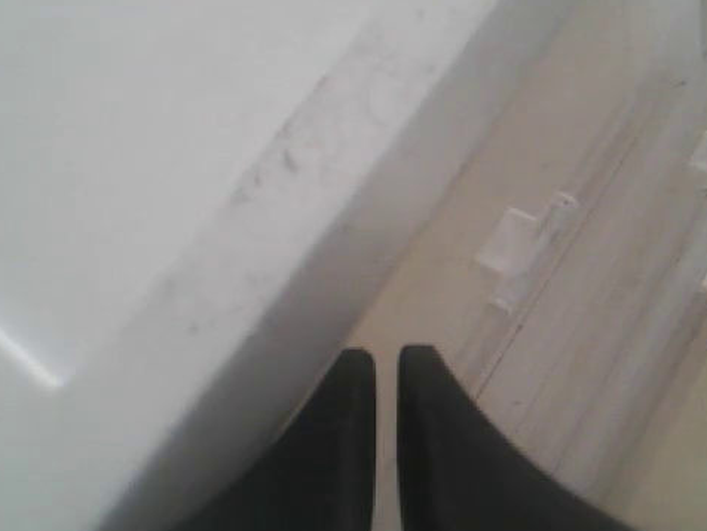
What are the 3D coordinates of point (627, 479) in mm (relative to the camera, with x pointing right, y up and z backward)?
(109, -85, -293)

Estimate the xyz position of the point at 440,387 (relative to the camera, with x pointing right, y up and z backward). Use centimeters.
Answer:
(1.2, -1.7, -10.0)

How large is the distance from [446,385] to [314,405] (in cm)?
1.8

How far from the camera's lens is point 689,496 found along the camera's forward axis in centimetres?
28.4

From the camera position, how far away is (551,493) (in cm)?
7.1

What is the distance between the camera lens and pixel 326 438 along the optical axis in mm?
87

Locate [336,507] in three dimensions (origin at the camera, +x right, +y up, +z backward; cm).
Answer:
(-0.2, -2.3, -7.1)

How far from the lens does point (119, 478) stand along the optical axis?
97 mm

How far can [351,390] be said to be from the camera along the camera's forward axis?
0.323ft

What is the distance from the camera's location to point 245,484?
7.6cm

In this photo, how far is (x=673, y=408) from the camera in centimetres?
30.0

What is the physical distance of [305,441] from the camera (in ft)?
0.285

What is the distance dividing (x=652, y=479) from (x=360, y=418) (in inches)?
9.41

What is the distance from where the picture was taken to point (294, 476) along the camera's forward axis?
78 millimetres
